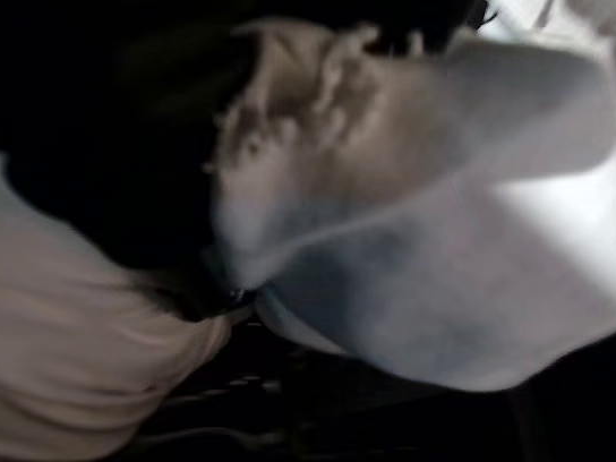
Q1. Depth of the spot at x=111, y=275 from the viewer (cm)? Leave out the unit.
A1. 8.3

